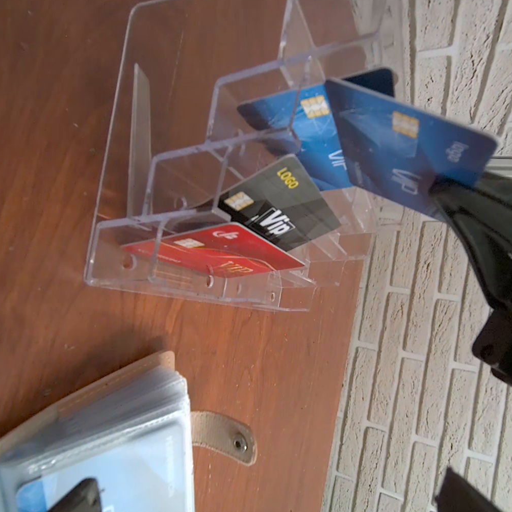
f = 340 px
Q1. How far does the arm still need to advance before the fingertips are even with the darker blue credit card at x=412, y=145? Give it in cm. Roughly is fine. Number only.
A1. 8

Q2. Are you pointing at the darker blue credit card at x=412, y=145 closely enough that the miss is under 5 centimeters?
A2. no

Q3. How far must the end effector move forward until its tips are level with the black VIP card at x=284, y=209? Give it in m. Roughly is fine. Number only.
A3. 0.09

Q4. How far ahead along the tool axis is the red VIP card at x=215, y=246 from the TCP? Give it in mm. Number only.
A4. 80

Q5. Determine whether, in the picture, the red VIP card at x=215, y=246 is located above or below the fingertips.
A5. above

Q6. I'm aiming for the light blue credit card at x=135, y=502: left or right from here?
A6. left

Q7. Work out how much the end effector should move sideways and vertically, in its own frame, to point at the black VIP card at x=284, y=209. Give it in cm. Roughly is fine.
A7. right: 1 / up: 5

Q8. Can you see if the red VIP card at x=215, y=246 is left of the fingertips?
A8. yes

